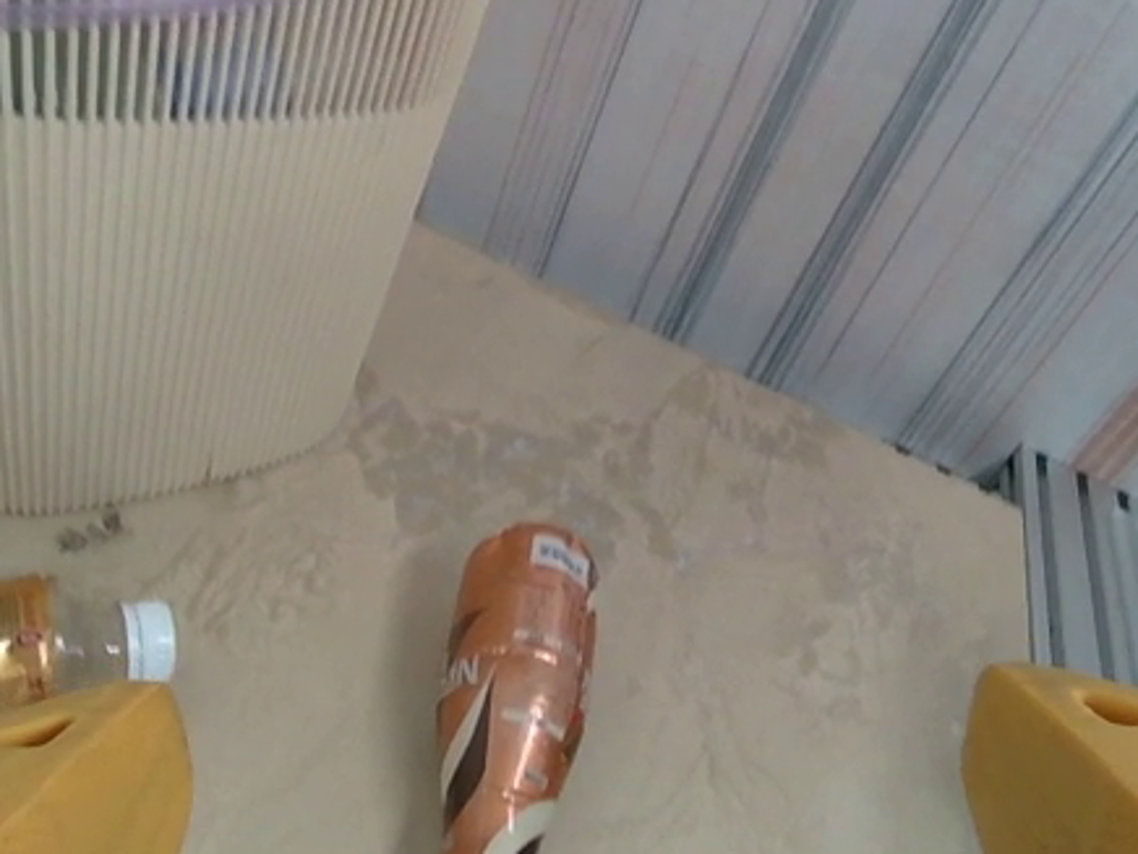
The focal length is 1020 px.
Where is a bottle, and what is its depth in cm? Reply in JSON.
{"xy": [525, 622], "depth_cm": 38.8}
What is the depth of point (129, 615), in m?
0.361
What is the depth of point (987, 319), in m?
0.663
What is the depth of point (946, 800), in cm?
45.7
